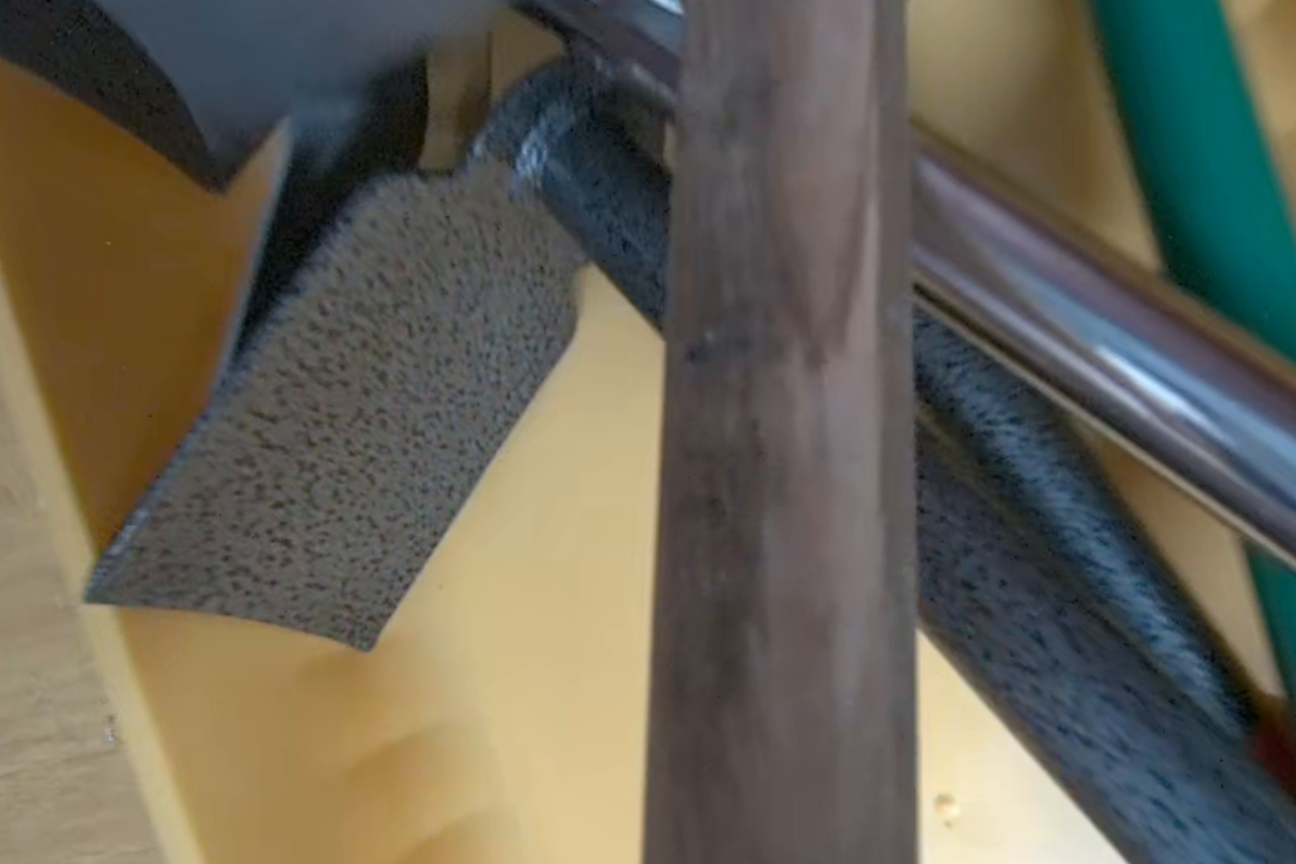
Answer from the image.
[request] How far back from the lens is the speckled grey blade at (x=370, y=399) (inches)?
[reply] 7.5 in
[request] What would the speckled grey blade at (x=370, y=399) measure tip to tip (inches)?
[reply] 3.8 in
